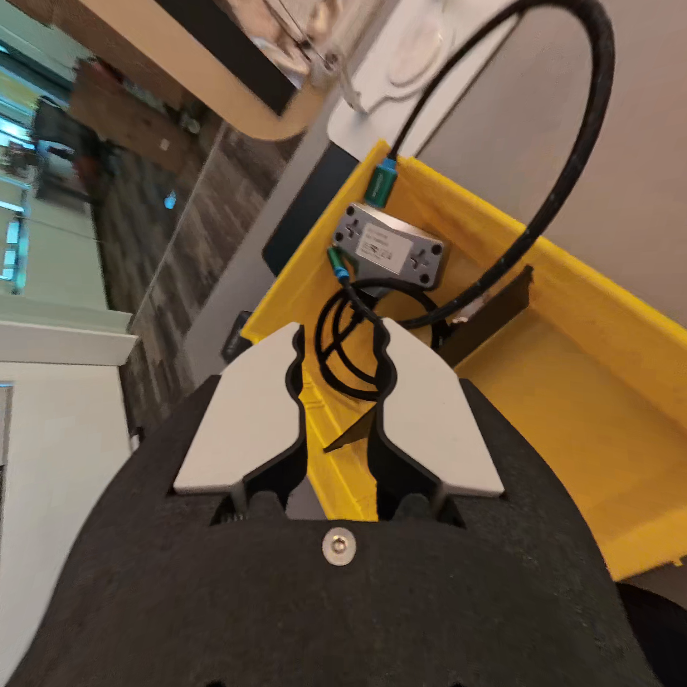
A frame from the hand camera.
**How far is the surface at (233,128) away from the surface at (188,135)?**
72.7 centimeters

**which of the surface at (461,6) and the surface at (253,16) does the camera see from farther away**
the surface at (461,6)

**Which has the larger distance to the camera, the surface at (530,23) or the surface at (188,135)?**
the surface at (188,135)

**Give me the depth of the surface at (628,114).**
21.0 centimeters

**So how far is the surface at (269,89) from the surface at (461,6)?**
25.0 centimeters

